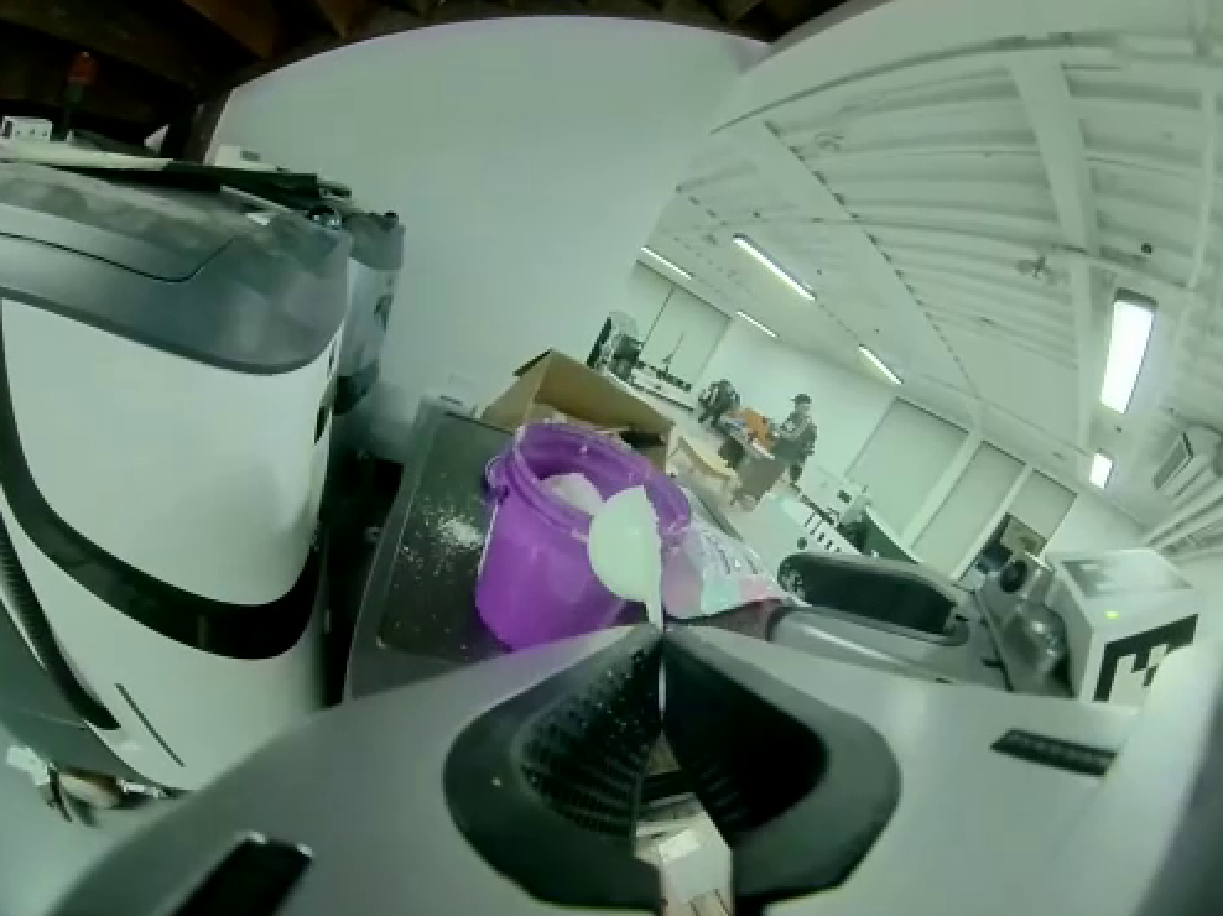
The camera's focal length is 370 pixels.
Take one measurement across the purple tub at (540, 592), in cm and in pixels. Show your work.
True size ~ 21.4 cm
Edges: (492, 631), (620, 448)
Size in the image = sqrt((620 - 492)**2 + (631 - 448)**2) = 223 px
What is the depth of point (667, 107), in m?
1.252
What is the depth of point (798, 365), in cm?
535.7
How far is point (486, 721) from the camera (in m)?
0.053
